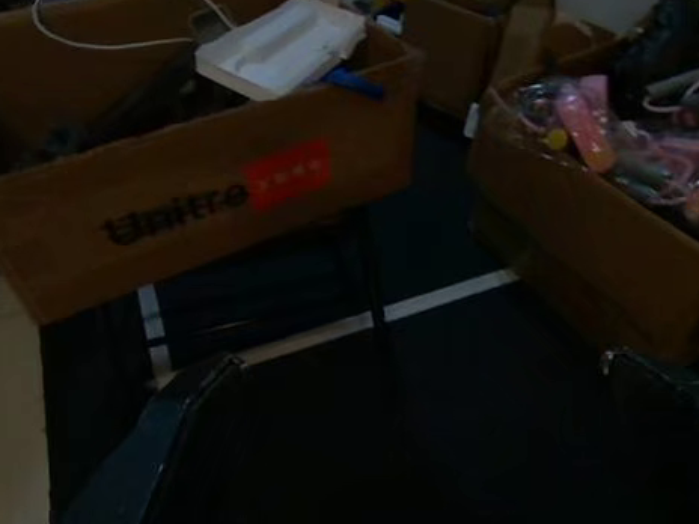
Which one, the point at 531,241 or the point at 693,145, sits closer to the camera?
the point at 693,145

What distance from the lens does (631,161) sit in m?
0.851

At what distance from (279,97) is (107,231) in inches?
8.19

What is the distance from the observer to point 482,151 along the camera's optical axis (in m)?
1.033

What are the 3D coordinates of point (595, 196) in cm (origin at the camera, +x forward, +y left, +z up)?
(85.5, -35.1, 9.3)

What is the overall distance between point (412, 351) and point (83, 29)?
26.07 inches

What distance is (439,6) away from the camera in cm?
136.1

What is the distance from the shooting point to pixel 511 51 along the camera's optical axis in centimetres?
127.1

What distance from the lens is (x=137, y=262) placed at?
0.644 m

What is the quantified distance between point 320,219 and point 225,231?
118 millimetres

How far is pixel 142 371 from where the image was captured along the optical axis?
3.422 feet

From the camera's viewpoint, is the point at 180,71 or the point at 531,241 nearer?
the point at 180,71

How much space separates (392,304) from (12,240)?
679 millimetres

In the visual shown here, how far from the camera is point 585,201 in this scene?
87.6 cm

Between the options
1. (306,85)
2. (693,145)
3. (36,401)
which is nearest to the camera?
(306,85)

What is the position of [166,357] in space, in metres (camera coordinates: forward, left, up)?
(1.073, 0.316, -0.167)

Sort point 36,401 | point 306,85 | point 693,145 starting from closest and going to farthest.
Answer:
point 306,85, point 693,145, point 36,401

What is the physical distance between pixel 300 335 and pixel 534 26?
2.533 feet

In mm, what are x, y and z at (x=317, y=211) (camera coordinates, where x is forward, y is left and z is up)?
(719, 36, 58)

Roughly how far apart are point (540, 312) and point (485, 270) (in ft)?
0.455

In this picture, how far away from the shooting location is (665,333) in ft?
2.733

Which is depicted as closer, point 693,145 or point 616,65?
point 693,145

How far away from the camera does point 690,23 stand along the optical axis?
97.3 centimetres
